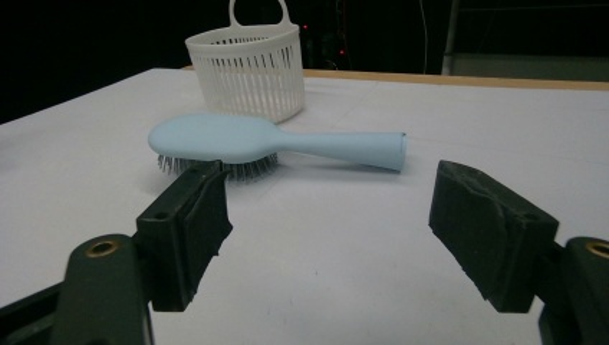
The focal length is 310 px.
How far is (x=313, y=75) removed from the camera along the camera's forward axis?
55.1 centimetres

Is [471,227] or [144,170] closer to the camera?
[471,227]

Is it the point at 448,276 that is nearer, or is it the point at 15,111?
the point at 448,276

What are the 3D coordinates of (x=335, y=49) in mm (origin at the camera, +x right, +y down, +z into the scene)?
(186, -727, 1848)

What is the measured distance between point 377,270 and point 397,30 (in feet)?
5.29

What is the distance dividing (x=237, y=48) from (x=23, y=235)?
0.775ft

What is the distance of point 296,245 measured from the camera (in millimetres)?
201

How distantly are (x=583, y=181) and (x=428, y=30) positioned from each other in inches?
57.91

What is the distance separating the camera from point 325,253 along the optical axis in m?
0.19

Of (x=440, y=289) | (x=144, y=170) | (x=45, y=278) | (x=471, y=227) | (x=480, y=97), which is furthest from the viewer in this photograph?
(x=480, y=97)

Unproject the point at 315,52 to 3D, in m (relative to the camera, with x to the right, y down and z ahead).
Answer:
(0.068, -0.728, 1.897)

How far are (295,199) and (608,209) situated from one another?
0.20 m

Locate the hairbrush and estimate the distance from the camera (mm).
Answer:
(335, 147), 248 mm

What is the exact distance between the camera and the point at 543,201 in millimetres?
203

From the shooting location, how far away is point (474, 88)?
0.38m

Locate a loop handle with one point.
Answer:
(286,12)

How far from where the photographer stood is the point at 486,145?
0.27m

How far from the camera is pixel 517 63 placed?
1.38 metres

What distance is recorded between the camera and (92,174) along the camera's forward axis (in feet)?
1.02
